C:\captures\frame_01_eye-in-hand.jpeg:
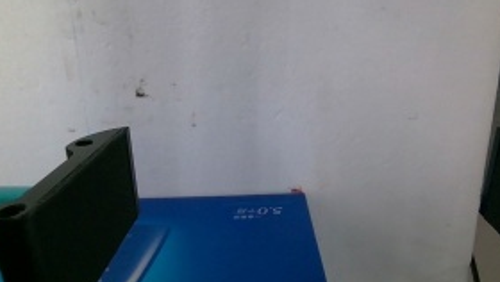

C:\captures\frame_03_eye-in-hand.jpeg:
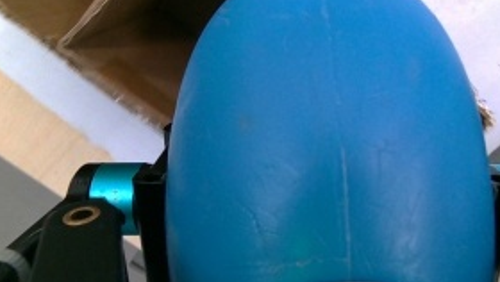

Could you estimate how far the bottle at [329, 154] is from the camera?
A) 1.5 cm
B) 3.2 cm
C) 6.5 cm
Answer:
C) 6.5 cm
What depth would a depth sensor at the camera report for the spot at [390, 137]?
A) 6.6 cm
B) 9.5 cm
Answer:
A) 6.6 cm
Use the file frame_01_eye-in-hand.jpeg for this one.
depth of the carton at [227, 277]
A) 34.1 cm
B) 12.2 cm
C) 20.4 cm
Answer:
C) 20.4 cm
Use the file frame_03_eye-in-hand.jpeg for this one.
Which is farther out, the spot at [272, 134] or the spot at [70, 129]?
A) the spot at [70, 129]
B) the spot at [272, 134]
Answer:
A) the spot at [70, 129]
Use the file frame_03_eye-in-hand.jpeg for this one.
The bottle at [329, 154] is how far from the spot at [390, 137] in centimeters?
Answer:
1.1 cm
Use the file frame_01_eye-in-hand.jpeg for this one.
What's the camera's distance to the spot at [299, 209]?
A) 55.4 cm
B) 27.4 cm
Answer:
B) 27.4 cm
